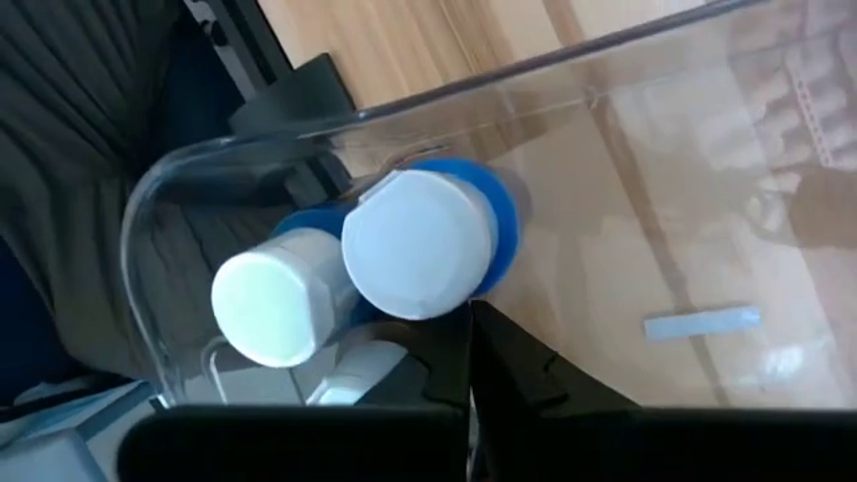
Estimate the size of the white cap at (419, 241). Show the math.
Real span ≈ 3.0 cm
Endpoints: (373, 303), (463, 183)
Span in the image = √((463 - 373)² + (303 - 183)²) = 150 px
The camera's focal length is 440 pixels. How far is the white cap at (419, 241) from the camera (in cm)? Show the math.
Depth = focal length × real span / span in the image = 440 × 3.0 / 150 = 8.8 cm
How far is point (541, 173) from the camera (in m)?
0.167
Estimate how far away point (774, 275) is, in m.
0.156
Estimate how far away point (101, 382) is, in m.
0.576
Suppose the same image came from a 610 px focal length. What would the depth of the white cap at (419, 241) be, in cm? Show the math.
Depth = focal length × real span / span in the image = 610 × 3.0 / 150 = 12.2 cm
